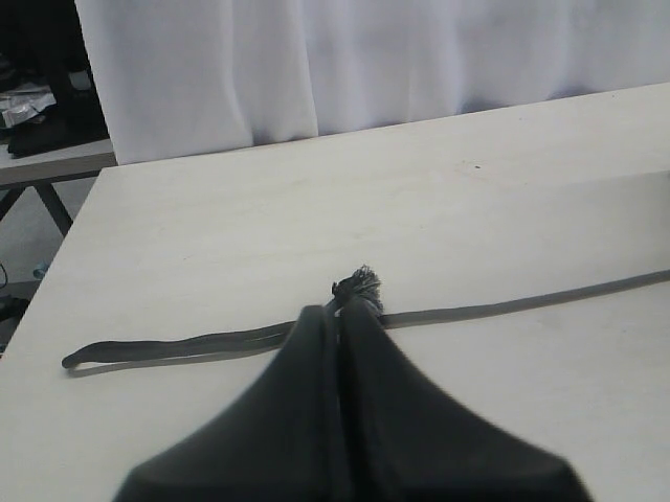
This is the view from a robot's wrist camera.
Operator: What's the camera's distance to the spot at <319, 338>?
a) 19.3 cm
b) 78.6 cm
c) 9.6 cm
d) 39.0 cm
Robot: c)
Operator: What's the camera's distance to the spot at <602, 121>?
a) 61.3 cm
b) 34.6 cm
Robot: a)
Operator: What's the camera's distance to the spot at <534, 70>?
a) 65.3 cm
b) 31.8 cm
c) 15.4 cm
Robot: a)
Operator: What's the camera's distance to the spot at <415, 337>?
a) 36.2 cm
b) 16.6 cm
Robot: a)
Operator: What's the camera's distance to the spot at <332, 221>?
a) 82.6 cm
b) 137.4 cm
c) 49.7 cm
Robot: c)
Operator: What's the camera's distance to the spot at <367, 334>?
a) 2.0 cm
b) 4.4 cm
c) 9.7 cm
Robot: c)
